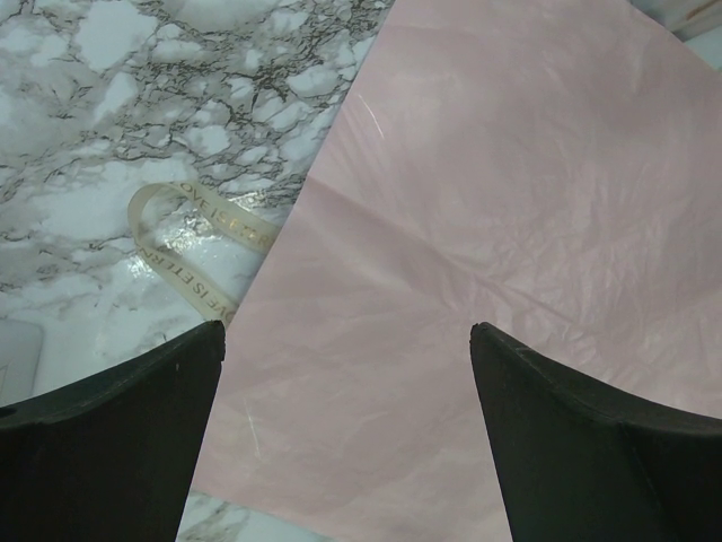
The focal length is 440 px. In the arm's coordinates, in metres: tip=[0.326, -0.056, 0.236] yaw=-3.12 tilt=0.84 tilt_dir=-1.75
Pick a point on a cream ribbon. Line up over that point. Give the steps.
Cream ribbon: pixel (256, 234)
Spot straight below the gripper: (299, 284)
Gap right in the picture ≈ -0.033 m
Gap up in the picture ≈ 0.040 m
Picture right, in the arm's axes = (cos(yaw), sin(yaw)) = (cos(-3.12), sin(-3.12)) = (-1.000, -0.022)
Picture up, in the arm's axes = (-sin(yaw), cos(yaw)) = (0.022, -1.000)
Move = gap right × picture right + gap up × picture up = -0.033 × (-1.000, -0.022) + 0.040 × (0.022, -1.000) = (0.034, -0.039) m
New position = tip + move = (0.326, -0.056) + (0.034, -0.039) = (0.360, -0.095) m
Length of the move = √(0.034² + (-0.039)²) = 0.052 m
Lined up already (within 0.02 m)? 0.052 ≥ 0.02, so no
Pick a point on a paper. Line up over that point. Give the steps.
Paper: pixel (514, 175)
Spot straight below the gripper: (299, 284)
Gap right in the picture ≈ 0.192 m
Gap up in the picture ≈ 0.093 m
Picture right, in the arm's axes = (cos(yaw), sin(yaw)) = (cos(-3.12), sin(-3.12)) = (-1.000, -0.022)
Picture up, in the arm's axes = (-sin(yaw), cos(yaw)) = (0.022, -1.000)
Move = gap right × picture right + gap up × picture up = 0.192 × (-1.000, -0.022) + 0.093 × (0.022, -1.000) = (-0.190, -0.097) m
New position = tip + move = (0.326, -0.056) + (-0.190, -0.097) = (0.136, -0.153) m
Length of the move = √((-0.190)² + (-0.097)²) = 0.213 m
Lined up already (within 0.02 m)? 0.213 ≥ 0.02, so no
